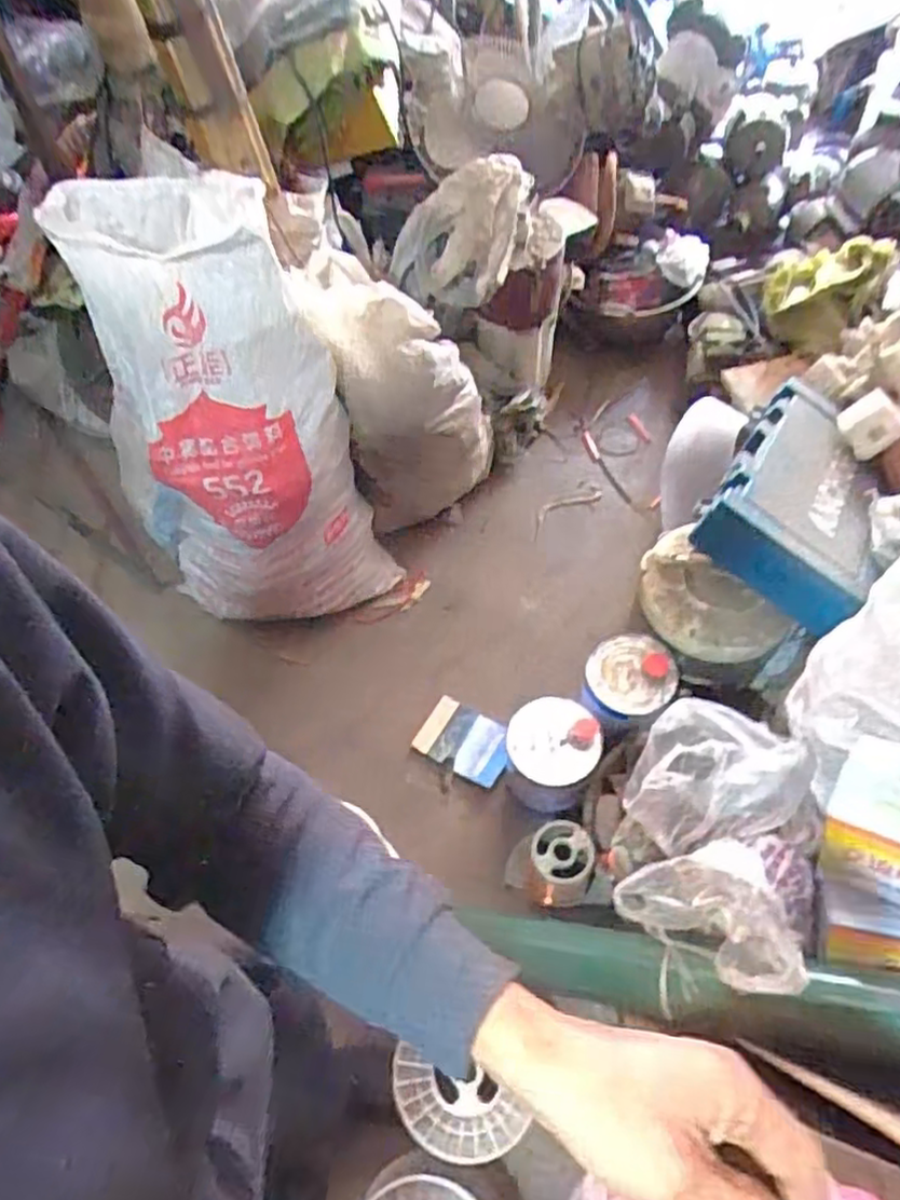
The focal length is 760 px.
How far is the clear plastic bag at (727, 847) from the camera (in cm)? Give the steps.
Edges: (722, 704), (724, 983)
Physical size ≈ 38.6 cm
Size in pixels = √((724 − 722)² + (983 − 704)²) = 279 px
Distance from the camera = focal length × physical size / size in pixels = 760 × 38.6 / 279 = 105.1 cm
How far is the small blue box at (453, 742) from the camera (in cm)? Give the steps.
Edges: (424, 722), (507, 768)
Physical size ≈ 19.4 cm
Size in pixels = √((507 − 424)² + (768 − 722)²) = 95 px
Distance from the camera = focal length × physical size / size in pixels = 760 × 19.4 / 95 = 155.2 cm
